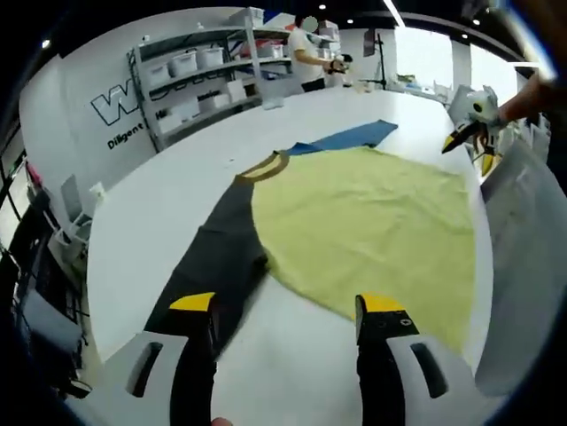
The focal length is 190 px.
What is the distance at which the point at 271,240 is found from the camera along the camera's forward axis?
0.239 meters

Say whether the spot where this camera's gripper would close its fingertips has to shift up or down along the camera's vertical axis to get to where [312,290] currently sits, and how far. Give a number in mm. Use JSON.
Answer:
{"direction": "down", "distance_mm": 30}

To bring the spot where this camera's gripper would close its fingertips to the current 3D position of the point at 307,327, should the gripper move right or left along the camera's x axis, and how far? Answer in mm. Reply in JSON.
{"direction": "right", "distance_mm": 22}

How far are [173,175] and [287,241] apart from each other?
43.9 centimetres

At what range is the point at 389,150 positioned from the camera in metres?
0.396

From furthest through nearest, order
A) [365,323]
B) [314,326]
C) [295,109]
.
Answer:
[295,109]
[314,326]
[365,323]

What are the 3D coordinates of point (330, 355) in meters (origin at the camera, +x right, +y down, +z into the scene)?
(0.039, 0.128, 0.130)

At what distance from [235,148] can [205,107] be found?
214.7 centimetres

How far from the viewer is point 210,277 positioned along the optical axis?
0.685 feet

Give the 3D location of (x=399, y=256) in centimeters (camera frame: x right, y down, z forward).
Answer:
(13.2, 5.3, 19.1)

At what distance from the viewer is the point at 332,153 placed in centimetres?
39.9

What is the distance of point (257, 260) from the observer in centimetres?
19.5

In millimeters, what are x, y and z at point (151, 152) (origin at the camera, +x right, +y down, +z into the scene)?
(-1759, -780, 1897)

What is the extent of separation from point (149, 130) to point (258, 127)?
2.100 metres

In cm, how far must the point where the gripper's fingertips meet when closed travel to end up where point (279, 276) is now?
7.8

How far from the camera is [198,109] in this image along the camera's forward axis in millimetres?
1924

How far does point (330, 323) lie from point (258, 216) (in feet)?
0.589

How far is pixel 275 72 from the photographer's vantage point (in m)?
2.932

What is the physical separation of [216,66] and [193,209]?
7.134ft

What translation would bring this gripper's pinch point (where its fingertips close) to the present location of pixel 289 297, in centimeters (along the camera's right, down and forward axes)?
(0.5, 3.8, 5.7)

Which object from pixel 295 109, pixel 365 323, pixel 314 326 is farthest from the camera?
pixel 295 109

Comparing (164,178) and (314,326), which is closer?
(314,326)

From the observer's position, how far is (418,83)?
2320mm

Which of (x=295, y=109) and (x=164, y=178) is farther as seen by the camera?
(x=295, y=109)

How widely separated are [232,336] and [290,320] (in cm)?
6.2

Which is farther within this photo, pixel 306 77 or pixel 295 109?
pixel 306 77

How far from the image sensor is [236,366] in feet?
0.424
